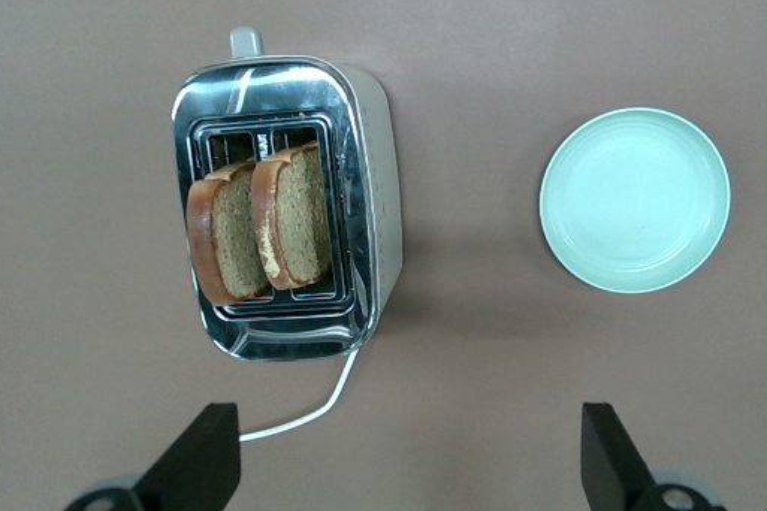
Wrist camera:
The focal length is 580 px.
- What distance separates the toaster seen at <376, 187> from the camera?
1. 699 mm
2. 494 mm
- 2
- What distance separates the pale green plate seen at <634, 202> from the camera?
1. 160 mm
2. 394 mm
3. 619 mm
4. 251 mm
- 3
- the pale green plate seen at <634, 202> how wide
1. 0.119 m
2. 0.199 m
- 2
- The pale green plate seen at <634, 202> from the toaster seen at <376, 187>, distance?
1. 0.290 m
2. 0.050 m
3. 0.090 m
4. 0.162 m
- 1
